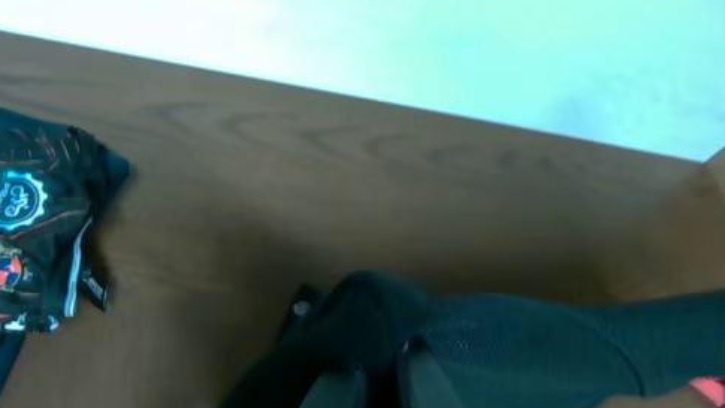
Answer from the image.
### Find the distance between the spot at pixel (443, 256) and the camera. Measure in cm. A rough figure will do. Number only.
65

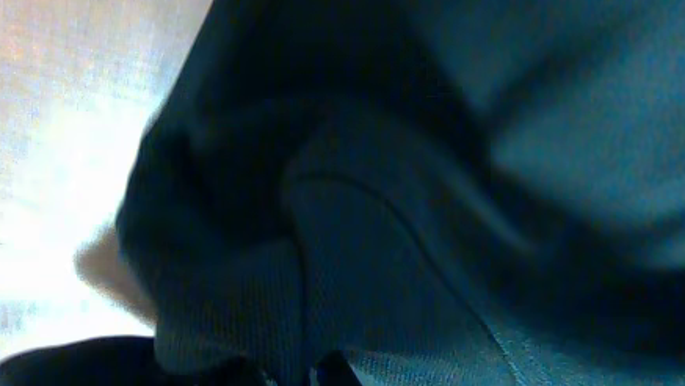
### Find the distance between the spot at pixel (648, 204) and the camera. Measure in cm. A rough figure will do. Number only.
17

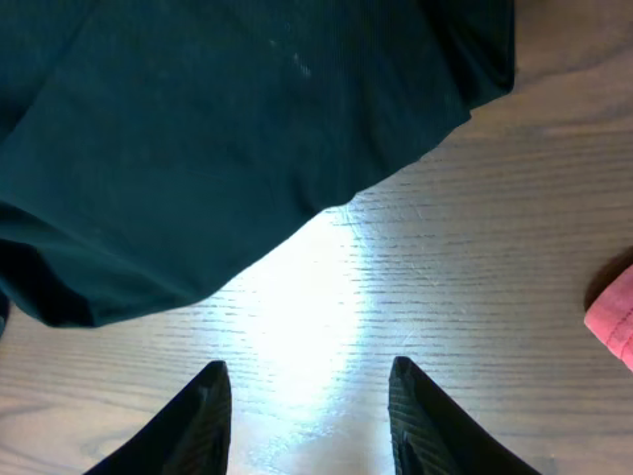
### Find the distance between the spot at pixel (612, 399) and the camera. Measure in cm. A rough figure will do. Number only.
21

